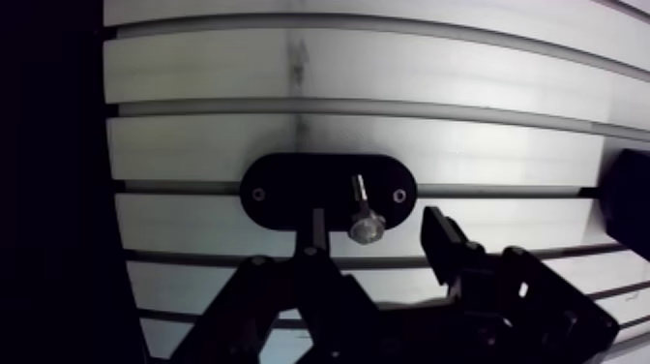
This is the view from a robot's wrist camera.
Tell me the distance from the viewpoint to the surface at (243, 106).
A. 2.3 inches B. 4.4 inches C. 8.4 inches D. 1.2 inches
C
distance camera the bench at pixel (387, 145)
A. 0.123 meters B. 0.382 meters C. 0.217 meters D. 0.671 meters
C
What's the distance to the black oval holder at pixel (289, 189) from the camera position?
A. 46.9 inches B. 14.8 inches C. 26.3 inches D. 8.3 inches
D
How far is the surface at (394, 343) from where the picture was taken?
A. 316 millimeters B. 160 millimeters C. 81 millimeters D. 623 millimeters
C
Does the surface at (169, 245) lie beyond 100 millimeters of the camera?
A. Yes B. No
A
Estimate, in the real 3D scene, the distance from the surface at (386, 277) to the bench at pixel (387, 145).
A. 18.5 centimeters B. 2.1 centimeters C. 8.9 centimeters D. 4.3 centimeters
C
